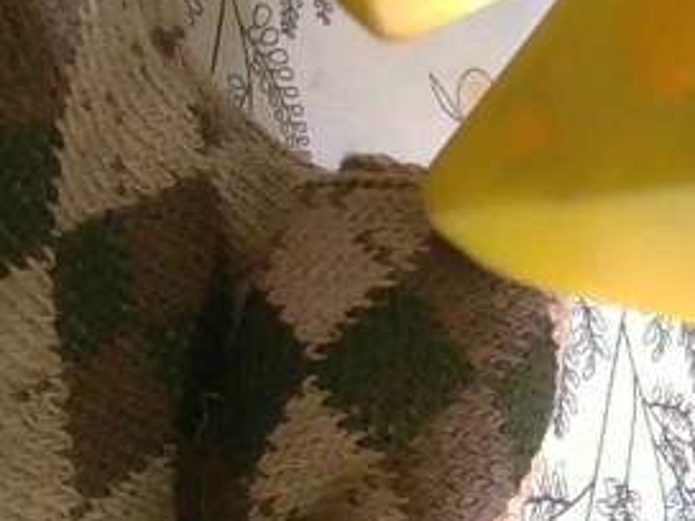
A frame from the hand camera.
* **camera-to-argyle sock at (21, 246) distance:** 79 millimeters
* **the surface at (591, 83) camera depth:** 67 millimeters
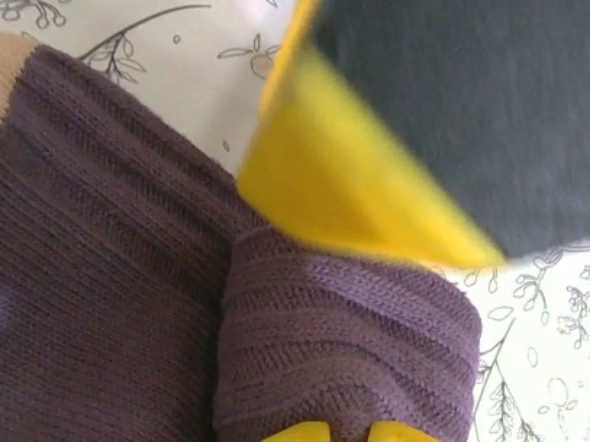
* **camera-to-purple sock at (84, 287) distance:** 112 millimeters
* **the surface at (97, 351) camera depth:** 108 millimeters
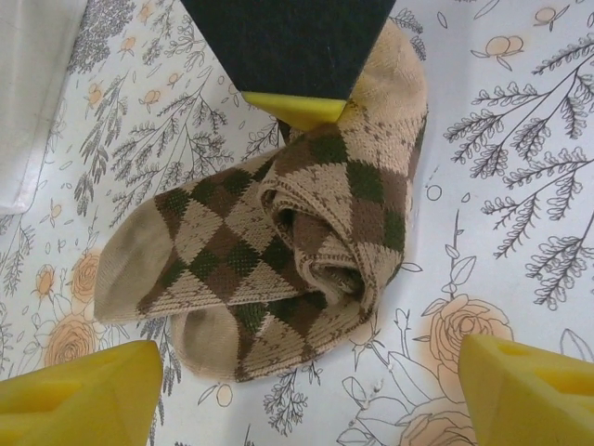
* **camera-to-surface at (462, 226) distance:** 133 millimeters
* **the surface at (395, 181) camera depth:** 114 millimeters
